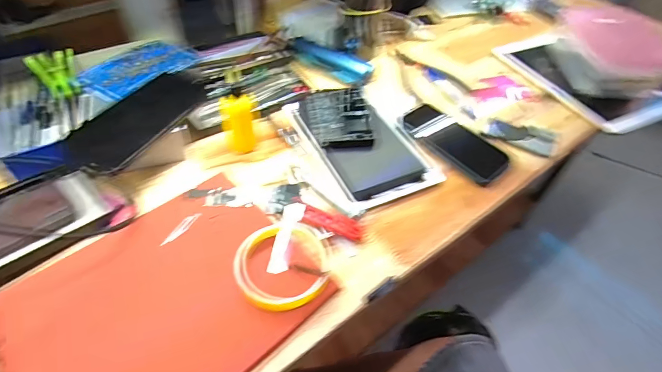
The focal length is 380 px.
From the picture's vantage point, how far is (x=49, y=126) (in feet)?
1.53

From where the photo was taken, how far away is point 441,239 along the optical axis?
1.312ft

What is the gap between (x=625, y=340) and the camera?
1113 millimetres

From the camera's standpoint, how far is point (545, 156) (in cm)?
49.3

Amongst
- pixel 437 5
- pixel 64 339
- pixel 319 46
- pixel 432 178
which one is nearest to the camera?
pixel 64 339

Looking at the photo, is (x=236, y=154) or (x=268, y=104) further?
(x=268, y=104)

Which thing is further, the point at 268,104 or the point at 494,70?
the point at 494,70

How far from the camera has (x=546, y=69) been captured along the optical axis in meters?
0.62

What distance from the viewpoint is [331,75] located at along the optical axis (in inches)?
22.30

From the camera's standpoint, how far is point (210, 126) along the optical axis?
481 mm

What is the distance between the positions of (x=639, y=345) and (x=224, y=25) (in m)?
1.36

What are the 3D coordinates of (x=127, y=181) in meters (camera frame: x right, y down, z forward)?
(-0.227, -0.005, 0.421)

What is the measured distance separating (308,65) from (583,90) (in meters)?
0.41

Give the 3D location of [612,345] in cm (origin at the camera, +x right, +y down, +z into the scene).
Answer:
(85.8, 48.8, 114.9)

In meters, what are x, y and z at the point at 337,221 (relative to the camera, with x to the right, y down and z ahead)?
(0.007, 0.037, 0.395)

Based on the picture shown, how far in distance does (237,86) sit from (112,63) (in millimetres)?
203

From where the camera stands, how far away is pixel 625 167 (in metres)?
1.35

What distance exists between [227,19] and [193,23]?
0.05 m

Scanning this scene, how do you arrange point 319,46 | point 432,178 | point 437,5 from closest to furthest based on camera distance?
point 432,178 < point 319,46 < point 437,5

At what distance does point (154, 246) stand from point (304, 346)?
173 mm

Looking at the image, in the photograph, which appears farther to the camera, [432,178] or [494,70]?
[494,70]

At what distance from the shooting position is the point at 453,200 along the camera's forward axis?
0.43 meters

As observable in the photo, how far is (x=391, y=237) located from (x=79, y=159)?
0.33 meters
